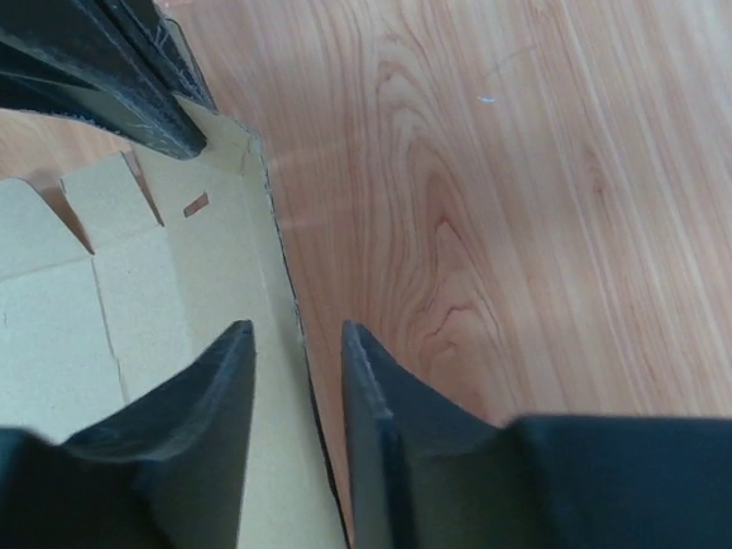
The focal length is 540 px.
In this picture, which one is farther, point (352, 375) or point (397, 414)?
point (352, 375)

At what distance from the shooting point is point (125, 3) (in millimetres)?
96

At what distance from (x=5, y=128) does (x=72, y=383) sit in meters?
0.137

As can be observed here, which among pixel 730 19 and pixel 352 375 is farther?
pixel 730 19

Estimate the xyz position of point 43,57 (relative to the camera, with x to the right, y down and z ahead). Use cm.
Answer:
(-5.4, -3.7, 8.5)

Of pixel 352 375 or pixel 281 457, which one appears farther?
pixel 281 457

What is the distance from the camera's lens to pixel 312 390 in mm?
255

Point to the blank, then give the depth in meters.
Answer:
[44, 338], 0.261 meters

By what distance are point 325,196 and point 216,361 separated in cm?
15.7

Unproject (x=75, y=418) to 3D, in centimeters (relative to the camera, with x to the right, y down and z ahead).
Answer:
(-14.8, 7.4, 26.0)

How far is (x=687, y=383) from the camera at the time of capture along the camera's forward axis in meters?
0.251

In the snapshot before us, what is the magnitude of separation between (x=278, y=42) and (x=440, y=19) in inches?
2.95

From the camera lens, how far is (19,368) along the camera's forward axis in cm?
26.2

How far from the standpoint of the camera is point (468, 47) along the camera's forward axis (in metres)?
0.250

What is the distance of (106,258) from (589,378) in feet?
0.766

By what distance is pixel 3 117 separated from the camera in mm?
258

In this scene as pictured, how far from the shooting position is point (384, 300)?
0.836 ft

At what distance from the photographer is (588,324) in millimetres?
252
